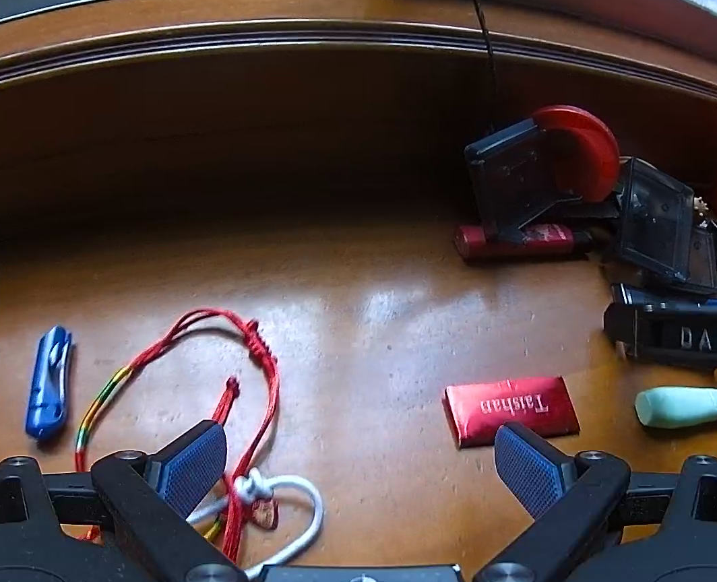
Which is farther from the spot the photo was taken from, the blue clip at <48, 382> or the surface at <410, 261>?
Answer:
the surface at <410, 261>
Which is farther from the spot the photo was taken from, the red foil packet at <510, 409> or the surface at <263, 223>?
Answer:
the surface at <263, 223>
Which is farther from the spot the photo was taken from, the mint-green stick at <695, 407> or the surface at <703, 169>?
Answer:
the surface at <703, 169>
Which is farther from the spot the photo was taken from, the surface at <346, 81> or the surface at <195, 370>?
Answer:
the surface at <346, 81>
Which is farther from the spot the photo was taken from, the surface at <703, 252> or the surface at <269, 432>?
Answer:
the surface at <703, 252>
